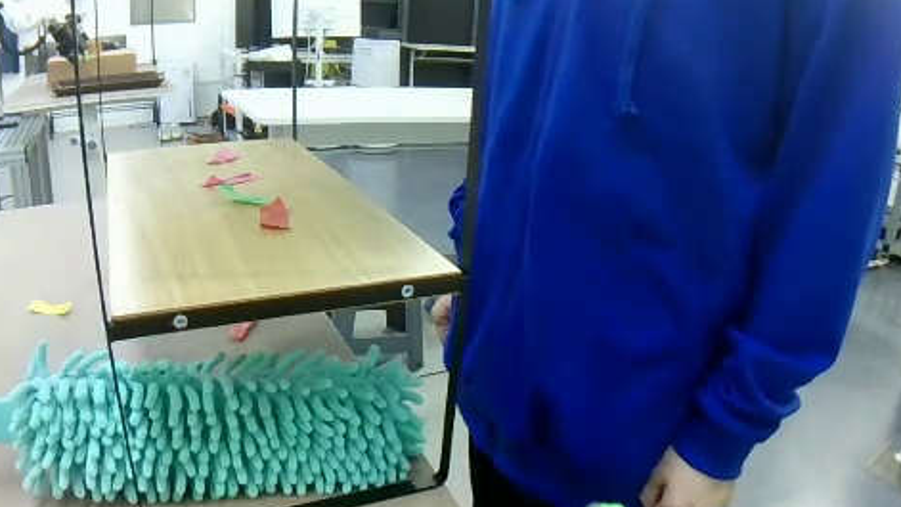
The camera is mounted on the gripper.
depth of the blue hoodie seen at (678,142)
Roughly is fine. The blue hoodie seen at (678,142) sits about 378 mm away.
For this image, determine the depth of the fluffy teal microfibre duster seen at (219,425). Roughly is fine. It's about 444 mm away.
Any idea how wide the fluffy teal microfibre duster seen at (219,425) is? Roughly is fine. Something like 100 mm.
